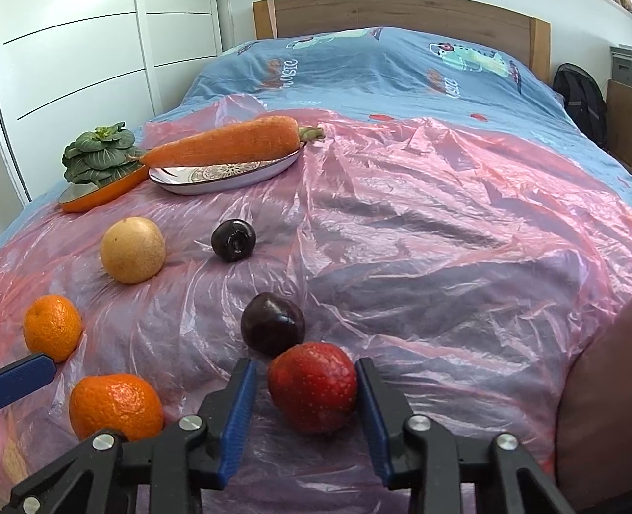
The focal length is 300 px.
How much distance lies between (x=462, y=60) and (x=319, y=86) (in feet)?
1.784

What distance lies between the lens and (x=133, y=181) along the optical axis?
0.329 meters

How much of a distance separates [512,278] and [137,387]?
0.190m

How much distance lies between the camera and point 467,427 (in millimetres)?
93

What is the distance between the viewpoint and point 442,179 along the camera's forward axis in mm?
241

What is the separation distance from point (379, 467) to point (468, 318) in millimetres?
89

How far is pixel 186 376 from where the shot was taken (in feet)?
0.394

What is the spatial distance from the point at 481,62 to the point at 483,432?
47.45 inches

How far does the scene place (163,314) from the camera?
0.492 ft

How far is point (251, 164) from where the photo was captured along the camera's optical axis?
11.92 inches

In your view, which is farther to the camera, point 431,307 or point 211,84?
point 211,84

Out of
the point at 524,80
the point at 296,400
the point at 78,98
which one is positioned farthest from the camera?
the point at 524,80

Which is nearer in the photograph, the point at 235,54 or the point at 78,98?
the point at 78,98

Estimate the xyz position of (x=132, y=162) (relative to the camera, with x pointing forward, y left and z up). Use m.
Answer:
(0.350, 0.252, 0.139)

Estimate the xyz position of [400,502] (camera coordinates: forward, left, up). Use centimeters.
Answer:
(7.5, -3.0, -8.3)

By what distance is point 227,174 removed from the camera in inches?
11.30

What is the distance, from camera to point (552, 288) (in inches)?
5.14

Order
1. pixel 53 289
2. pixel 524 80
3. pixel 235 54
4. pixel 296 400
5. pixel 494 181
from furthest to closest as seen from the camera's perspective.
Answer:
pixel 235 54, pixel 524 80, pixel 494 181, pixel 53 289, pixel 296 400

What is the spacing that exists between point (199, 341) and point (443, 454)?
118 millimetres

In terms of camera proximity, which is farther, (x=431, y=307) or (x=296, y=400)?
(x=431, y=307)

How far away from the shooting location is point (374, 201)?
0.683ft

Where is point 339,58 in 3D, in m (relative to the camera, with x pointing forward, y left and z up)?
(0.839, -0.081, 0.660)

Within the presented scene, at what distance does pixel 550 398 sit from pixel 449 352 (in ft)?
0.199
